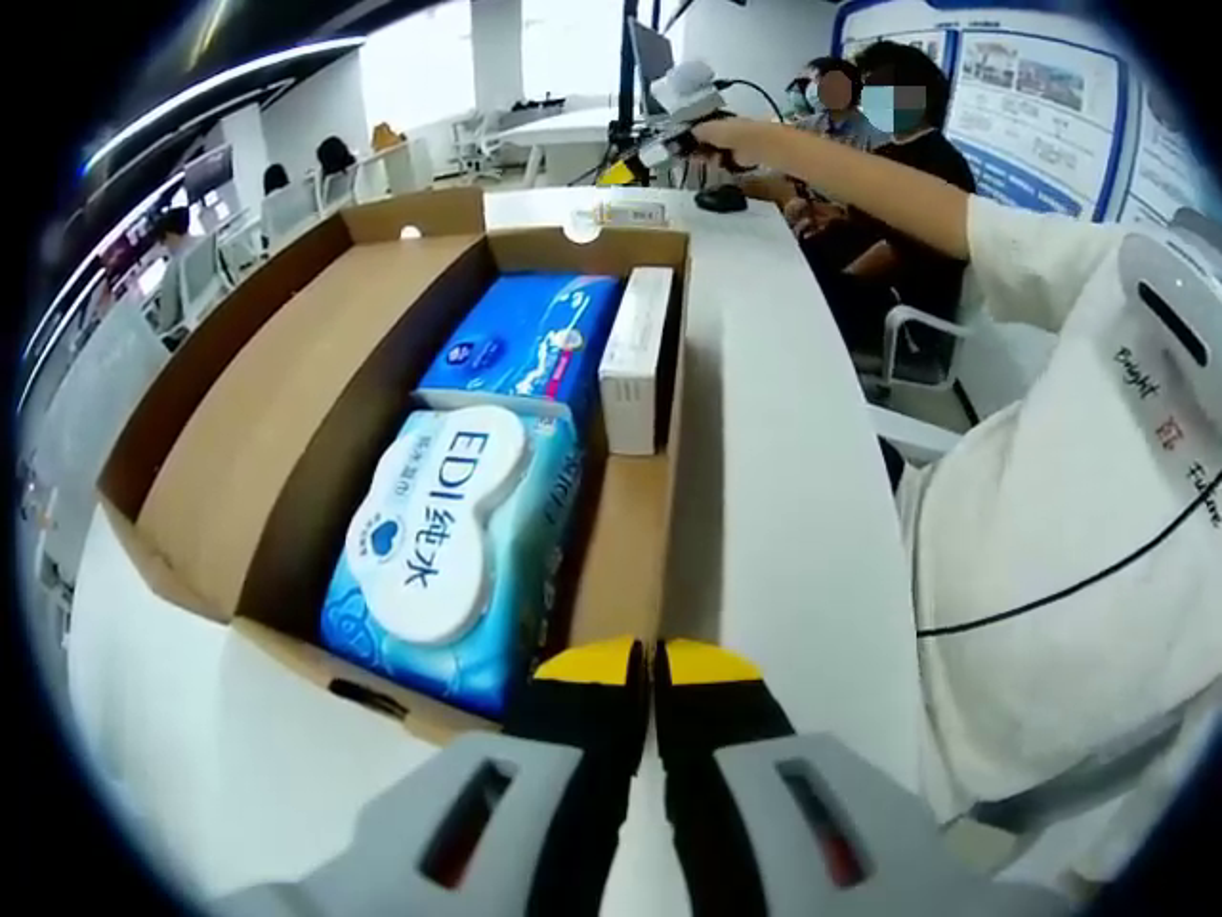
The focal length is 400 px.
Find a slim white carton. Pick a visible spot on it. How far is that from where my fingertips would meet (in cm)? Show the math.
Where the fingertips would meet: at (629, 620), depth ≈ 12.4 cm
Slim white carton: at (636, 360), depth ≈ 19.4 cm
Forward = object depth − fingertip depth = 19.4 − 12.4 = 7.0 cm
Right of the fingertips ≈ 0.2 cm
Down from the fingertips ≈ -10.2 cm
Total distance = √(forward² + right² + down²) = √(7.0² + 0.2² + (-10.2)²) = 12.4 cm
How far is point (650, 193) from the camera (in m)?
0.583
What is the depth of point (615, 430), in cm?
22.1
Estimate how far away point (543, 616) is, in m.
0.161
